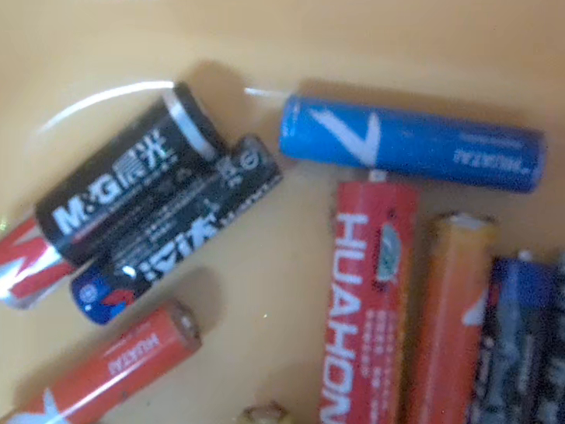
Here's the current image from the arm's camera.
longest dimension the blue battery located at column 331, row 133
~43 mm
